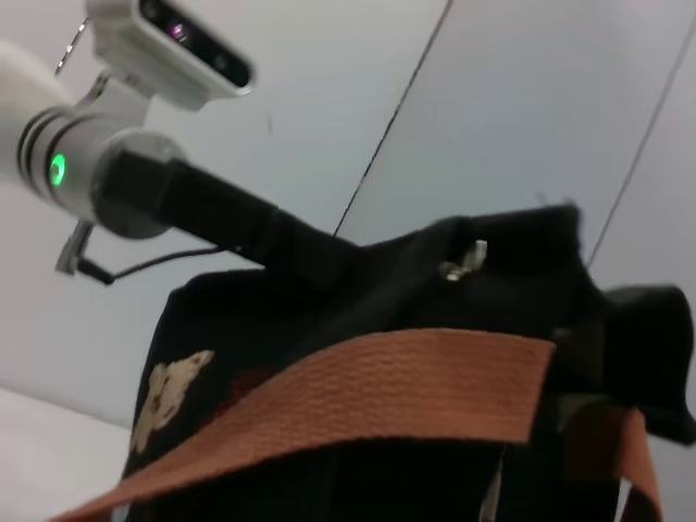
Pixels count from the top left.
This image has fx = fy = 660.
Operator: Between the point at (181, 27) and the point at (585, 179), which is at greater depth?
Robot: point at (585, 179)
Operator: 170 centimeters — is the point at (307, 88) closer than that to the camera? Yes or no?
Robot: Yes
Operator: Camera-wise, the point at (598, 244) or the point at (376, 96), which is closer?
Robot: point at (598, 244)
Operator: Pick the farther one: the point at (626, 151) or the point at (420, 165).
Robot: point at (420, 165)
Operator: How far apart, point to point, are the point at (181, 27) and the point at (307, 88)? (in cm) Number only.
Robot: 51.9
